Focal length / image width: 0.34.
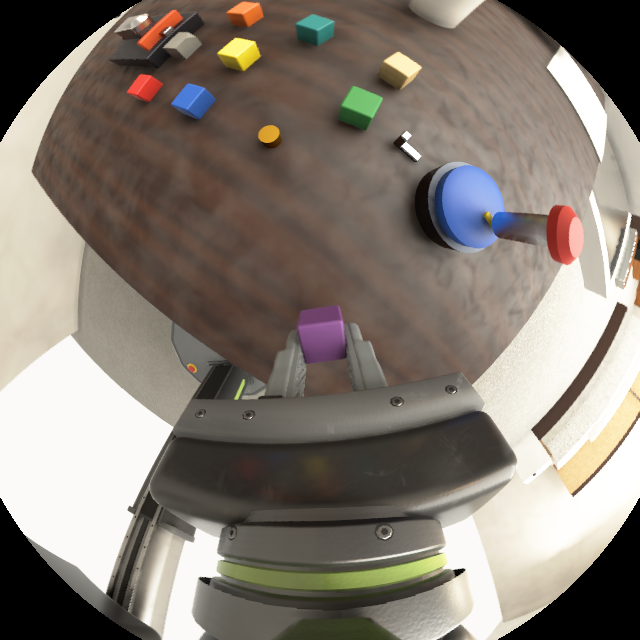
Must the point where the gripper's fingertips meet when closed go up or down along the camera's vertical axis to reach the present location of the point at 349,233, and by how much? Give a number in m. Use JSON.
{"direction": "up", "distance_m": 0.090}

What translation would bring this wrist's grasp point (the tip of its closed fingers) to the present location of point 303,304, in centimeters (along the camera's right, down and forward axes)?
(-1.9, -2.8, 4.7)

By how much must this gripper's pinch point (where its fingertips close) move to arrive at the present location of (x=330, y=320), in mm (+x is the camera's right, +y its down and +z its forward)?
(3, -13, -34)

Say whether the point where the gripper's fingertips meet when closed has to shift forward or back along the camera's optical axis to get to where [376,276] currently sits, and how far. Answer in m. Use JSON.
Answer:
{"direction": "forward", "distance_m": 0.036}

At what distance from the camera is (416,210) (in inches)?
6.72

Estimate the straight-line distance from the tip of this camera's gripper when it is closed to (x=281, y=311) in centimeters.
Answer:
6.8

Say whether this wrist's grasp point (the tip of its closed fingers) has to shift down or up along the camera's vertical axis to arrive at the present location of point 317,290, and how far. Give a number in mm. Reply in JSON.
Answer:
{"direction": "up", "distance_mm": 41}

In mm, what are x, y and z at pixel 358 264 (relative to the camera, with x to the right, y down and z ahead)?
(35, -51, 195)

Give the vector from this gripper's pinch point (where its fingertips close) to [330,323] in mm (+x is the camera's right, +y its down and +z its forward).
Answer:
(3, -11, -35)

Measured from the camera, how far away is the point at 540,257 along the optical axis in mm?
181

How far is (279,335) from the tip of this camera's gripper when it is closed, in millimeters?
76

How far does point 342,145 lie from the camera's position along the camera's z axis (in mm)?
151

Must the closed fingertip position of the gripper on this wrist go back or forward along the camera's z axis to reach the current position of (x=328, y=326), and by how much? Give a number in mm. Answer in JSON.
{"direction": "back", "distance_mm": 34}

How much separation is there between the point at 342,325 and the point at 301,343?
2.7cm

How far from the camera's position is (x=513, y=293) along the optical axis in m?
0.202

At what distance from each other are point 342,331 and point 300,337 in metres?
0.025

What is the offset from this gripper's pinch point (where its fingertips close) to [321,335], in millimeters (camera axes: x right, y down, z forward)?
(-2, -4, -32)

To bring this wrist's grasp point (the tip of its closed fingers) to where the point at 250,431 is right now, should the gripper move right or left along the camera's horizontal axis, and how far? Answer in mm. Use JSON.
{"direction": "left", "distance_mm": 26}

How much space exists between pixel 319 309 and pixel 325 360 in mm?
35

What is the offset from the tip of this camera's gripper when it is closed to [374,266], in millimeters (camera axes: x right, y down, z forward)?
(47, -63, 32)
